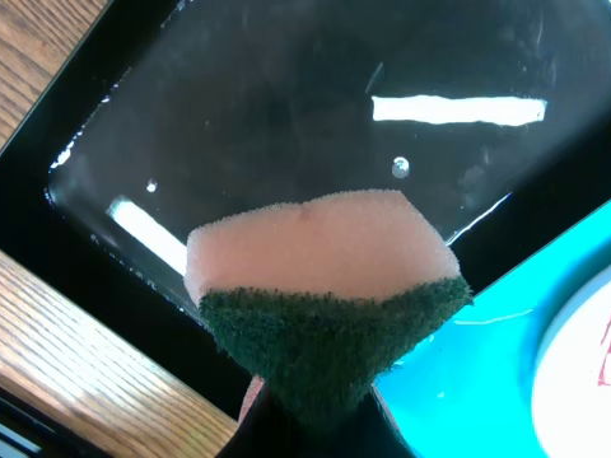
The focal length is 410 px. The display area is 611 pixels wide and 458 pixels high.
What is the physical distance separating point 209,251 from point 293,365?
0.025 meters

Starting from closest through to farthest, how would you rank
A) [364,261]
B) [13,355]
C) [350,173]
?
[364,261] → [350,173] → [13,355]

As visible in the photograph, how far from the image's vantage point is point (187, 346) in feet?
0.744

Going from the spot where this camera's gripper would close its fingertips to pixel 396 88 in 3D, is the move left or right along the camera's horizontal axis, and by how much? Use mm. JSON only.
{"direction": "right", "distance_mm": 40}

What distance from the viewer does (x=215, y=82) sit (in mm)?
190

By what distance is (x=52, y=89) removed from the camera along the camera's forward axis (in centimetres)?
15.7

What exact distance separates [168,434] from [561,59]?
0.318 metres

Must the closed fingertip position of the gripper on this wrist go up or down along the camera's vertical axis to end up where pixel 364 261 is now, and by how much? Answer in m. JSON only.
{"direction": "up", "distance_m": 0.028}

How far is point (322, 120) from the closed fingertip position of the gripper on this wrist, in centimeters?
13.1

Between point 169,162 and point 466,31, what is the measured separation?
0.150m

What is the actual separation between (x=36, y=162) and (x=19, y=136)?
29 millimetres

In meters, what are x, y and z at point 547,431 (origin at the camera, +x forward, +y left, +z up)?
(0.254, -0.153, -0.128)

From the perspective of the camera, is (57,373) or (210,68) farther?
(57,373)

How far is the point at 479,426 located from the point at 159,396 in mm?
210

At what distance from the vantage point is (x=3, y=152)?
0.165m

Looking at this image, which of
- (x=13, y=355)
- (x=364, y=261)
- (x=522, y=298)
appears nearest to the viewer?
(x=364, y=261)

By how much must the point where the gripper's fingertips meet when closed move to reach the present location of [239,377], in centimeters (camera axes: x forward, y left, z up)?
(14.9, 4.0, -5.3)

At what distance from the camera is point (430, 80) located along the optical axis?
0.186m

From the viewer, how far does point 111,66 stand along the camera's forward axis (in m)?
0.179

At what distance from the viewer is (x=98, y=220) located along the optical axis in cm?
21.9

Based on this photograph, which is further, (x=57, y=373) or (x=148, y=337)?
(x=57, y=373)

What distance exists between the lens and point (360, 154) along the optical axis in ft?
0.657

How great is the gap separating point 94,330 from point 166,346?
0.220ft

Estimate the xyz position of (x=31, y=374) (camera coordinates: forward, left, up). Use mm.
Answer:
(268, 177, -94)

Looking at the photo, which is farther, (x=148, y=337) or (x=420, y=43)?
(x=148, y=337)

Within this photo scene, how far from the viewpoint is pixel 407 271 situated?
72 millimetres

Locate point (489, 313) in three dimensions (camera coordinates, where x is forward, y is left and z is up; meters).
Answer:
(0.231, -0.104, -0.048)
